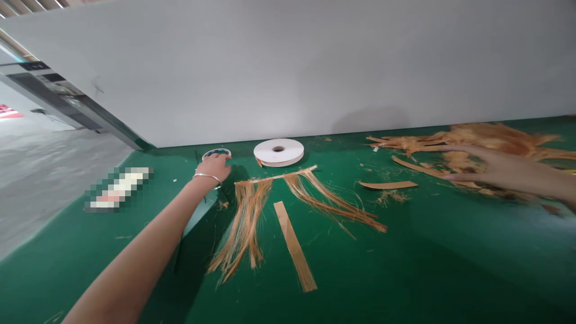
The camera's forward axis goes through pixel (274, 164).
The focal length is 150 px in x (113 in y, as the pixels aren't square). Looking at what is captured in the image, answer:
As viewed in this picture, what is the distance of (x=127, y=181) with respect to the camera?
394 mm

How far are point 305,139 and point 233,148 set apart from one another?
256mm

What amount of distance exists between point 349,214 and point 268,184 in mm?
188

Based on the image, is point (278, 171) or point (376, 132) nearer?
point (278, 171)

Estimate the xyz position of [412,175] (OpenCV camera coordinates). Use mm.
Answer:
(323, 35, 340)

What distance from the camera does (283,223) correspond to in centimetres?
27.6

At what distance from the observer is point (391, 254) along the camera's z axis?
22.3 cm

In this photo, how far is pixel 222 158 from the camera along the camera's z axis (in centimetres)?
34.9

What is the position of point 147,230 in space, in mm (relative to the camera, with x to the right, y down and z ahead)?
(-191, 132, 219)

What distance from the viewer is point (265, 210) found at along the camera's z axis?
0.993 feet

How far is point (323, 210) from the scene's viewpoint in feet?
0.949

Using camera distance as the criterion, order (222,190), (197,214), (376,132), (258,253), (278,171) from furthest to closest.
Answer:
(376,132) → (278,171) → (222,190) → (197,214) → (258,253)

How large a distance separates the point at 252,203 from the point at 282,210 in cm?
6.6

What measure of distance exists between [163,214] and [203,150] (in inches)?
13.31

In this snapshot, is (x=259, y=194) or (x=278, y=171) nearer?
(x=259, y=194)

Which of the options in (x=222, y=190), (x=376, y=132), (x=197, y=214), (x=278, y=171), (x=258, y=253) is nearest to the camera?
(x=258, y=253)

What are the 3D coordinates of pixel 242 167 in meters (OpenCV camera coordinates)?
(-0.093, 0.014, 0.418)

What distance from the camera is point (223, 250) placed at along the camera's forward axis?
0.249 meters

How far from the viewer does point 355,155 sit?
41.3cm

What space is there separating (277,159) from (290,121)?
26.1 centimetres

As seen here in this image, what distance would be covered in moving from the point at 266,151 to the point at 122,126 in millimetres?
488

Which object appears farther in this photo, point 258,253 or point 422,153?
point 422,153

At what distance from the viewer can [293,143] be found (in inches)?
17.65
